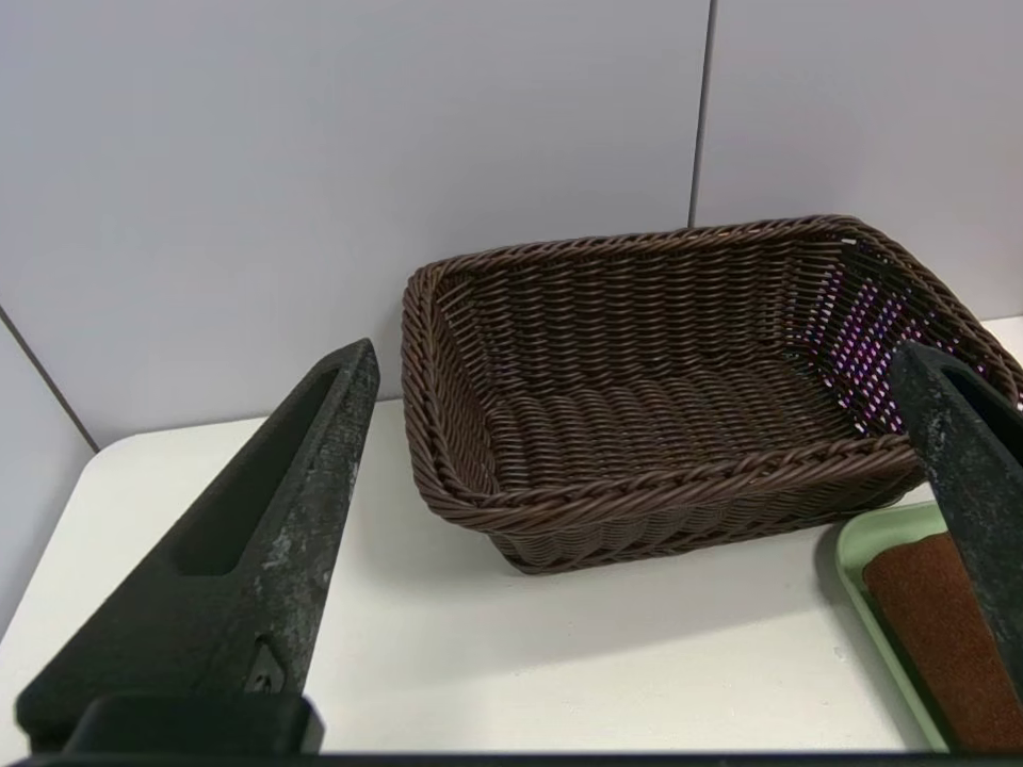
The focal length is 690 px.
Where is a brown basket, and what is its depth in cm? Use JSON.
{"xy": [684, 394], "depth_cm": 46.0}
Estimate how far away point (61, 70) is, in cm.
32.0
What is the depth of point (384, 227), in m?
0.399
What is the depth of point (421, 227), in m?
0.403
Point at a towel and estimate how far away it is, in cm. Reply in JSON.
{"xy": [945, 638], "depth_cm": 29.3}
